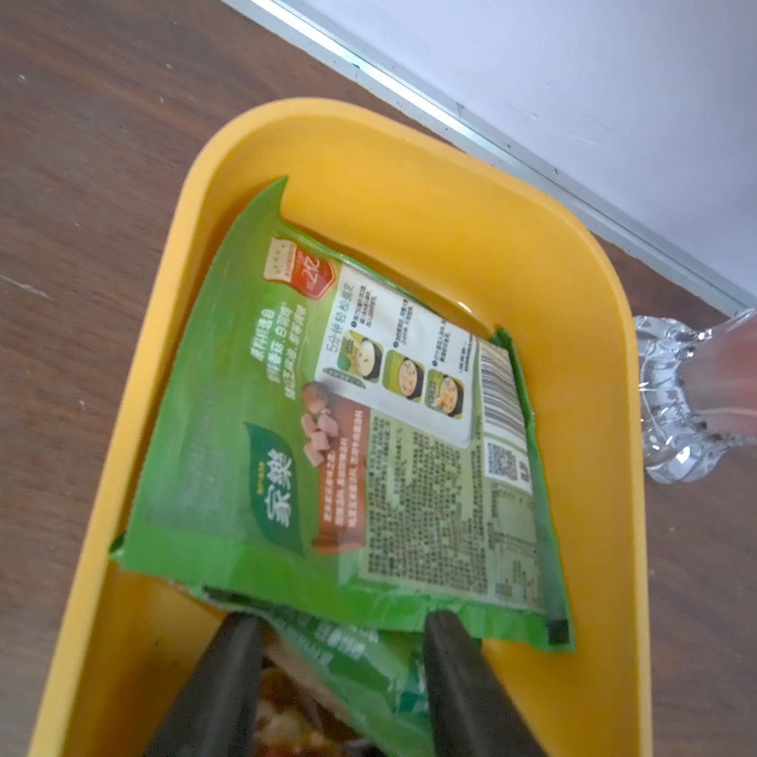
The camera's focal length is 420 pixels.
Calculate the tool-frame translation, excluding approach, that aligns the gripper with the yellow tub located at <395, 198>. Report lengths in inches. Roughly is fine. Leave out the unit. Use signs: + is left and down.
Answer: (-1, -3)
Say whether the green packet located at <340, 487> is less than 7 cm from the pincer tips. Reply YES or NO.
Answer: YES
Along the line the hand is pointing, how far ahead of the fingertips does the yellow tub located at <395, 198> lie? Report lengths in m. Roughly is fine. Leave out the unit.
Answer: 0.11
